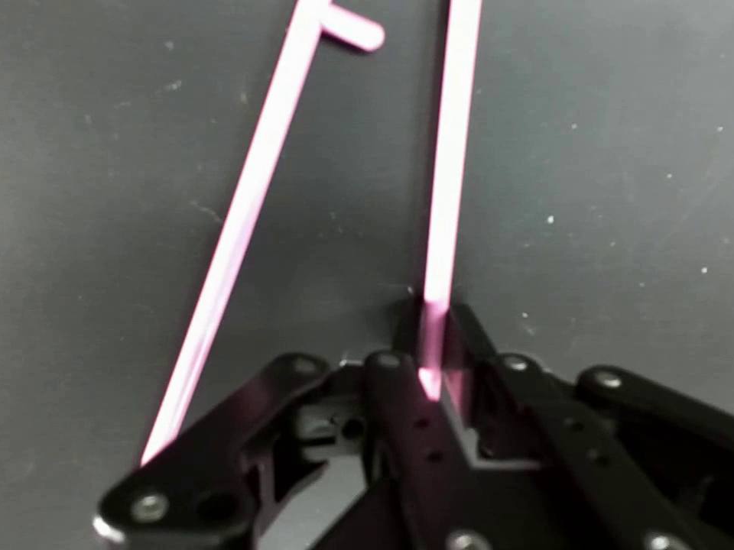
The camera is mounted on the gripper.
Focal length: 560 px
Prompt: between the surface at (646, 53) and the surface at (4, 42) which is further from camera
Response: the surface at (646, 53)

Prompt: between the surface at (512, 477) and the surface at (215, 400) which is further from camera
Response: the surface at (215, 400)

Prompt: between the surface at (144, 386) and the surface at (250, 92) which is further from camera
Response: the surface at (144, 386)

